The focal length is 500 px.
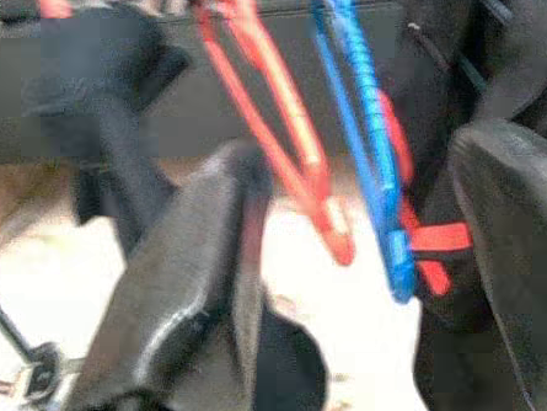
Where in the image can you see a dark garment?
(493,102)

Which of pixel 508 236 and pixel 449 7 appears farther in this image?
pixel 449 7

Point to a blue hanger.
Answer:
(360, 116)

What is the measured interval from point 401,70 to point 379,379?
0.648 metres

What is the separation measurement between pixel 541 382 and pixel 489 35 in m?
0.243

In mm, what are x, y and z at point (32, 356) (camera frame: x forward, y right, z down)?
(791, -369, 229)

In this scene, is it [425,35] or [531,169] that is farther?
[425,35]

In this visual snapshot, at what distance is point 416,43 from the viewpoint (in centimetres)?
29.5

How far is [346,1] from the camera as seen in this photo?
25.1cm

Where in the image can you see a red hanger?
(273, 116)

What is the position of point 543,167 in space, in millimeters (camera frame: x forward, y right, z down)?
(71, 40, -6)

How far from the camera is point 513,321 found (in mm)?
78

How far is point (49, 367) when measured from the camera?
791 millimetres

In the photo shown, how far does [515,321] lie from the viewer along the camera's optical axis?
0.078 meters

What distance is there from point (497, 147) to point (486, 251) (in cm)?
1.9

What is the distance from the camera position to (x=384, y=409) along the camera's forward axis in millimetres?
795

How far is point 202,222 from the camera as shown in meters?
0.069

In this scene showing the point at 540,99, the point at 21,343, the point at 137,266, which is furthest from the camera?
the point at 21,343

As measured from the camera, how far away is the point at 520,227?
73 mm
